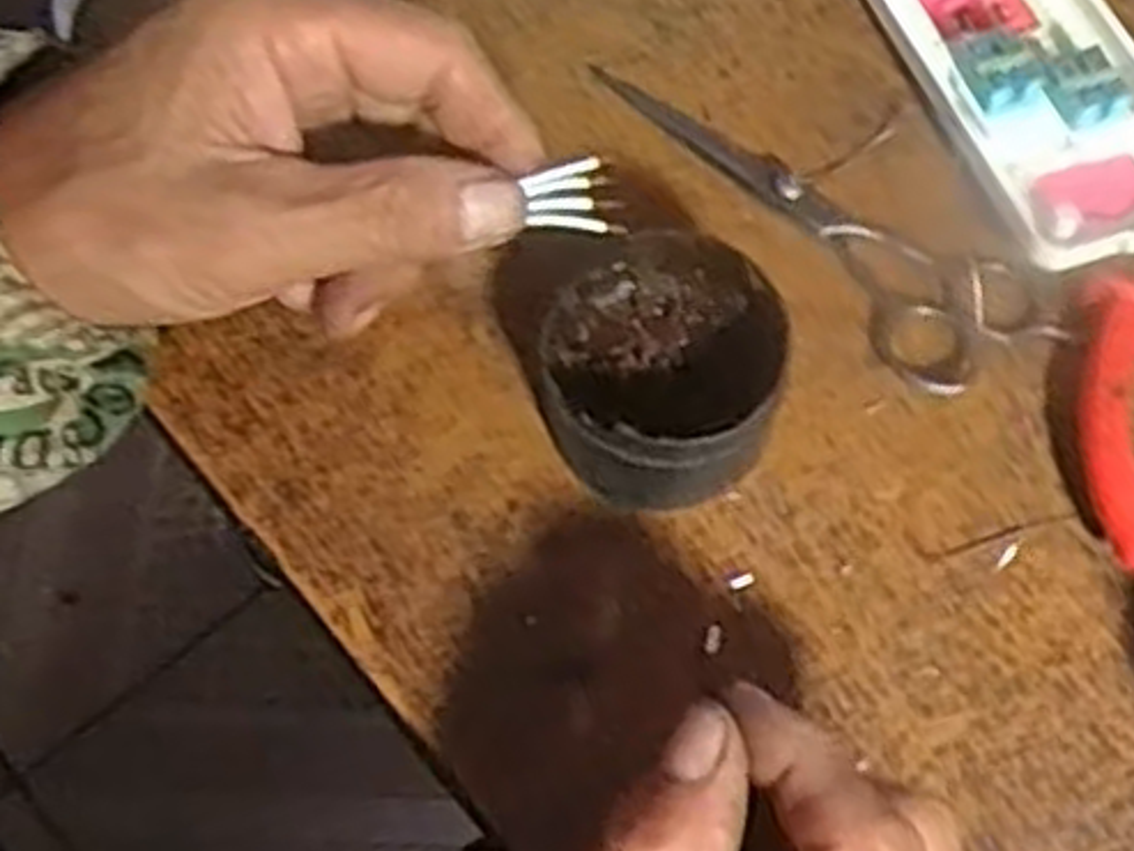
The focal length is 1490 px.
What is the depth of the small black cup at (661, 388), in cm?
36.2
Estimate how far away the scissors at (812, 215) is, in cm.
40.4
